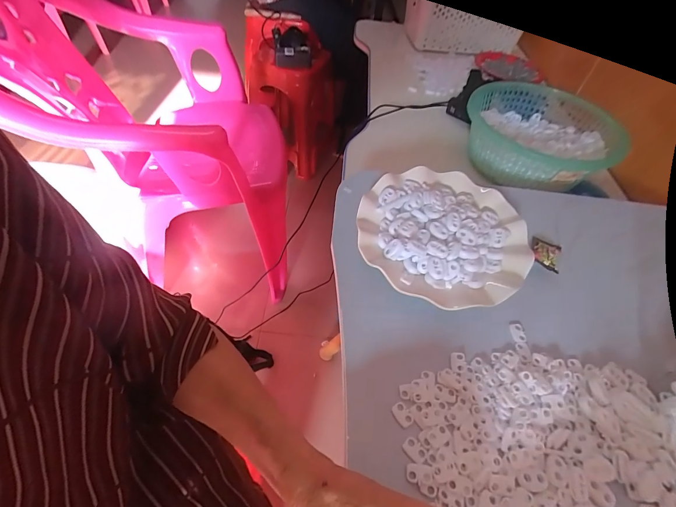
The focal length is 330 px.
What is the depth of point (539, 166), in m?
0.48
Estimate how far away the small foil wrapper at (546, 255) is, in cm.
36.0
